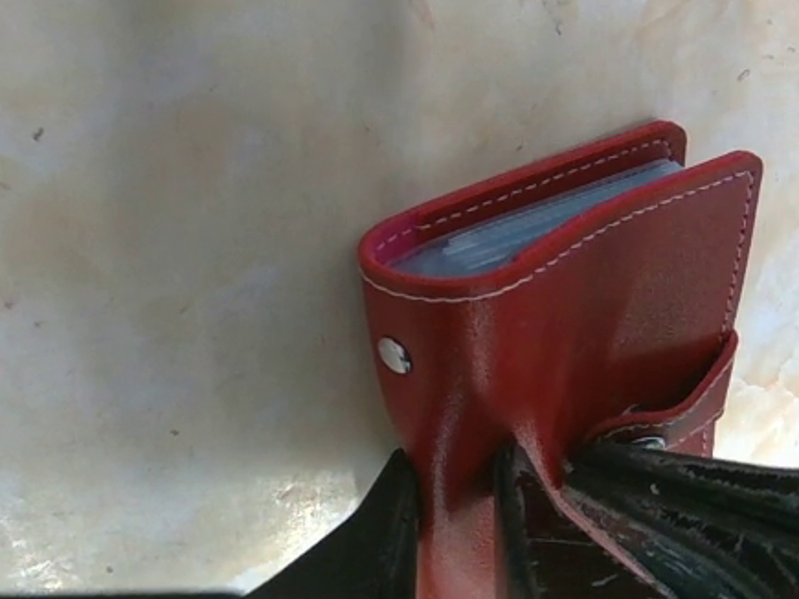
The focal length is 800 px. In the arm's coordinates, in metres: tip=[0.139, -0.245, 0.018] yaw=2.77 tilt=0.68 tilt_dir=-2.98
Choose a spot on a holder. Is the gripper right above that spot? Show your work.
Holder: at (570, 289)
Spot straight below the gripper: (461, 465)
Offset right in the image ≈ 0.012 m
Offset up in the image ≈ 0.039 m
Image right, in the arm's axes = (cos(yaw), sin(yaw)) = (cos(2.77), sin(2.77)) = (-0.932, 0.363)
Image up, in the arm's axes = (-sin(yaw), cos(yaw)) = (-0.363, -0.932)
Move = offset right × image right + offset up × image up = 0.012 × (-0.932, 0.363) + 0.039 × (-0.363, -0.932) = (-0.025, -0.032) m
New position = tip + move = (0.139, -0.245) + (-0.025, -0.032) = (0.114, -0.277) m
Distance to move = √((-0.025)² + (-0.032)²) = 0.041 m
Lined up (within 0.02 m)? 0.041 ≥ 0.02, so no
